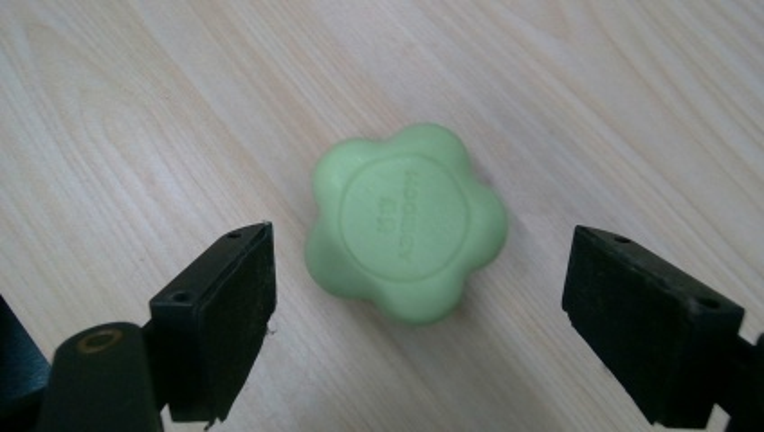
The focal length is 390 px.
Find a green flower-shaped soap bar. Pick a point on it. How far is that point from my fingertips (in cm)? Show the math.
Where the fingertips would meet: pixel (412, 238), depth: about 11.2 cm
Green flower-shaped soap bar: pixel (409, 229), depth: about 11.6 cm
Forward = object depth - fingertip depth = 11.6 - 11.2 = 0.4 cm
Right of the fingertips: about 0.0 cm
Down from the fingertips: about -0.2 cm
Total distance = sqrt(forward^2 + right^2 + down^2) = sqrt(0.4^2 + 0.0^2 + (-0.2)^2) = 0.4 cm
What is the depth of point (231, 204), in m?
0.155
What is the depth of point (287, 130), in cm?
15.8
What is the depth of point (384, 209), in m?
0.117
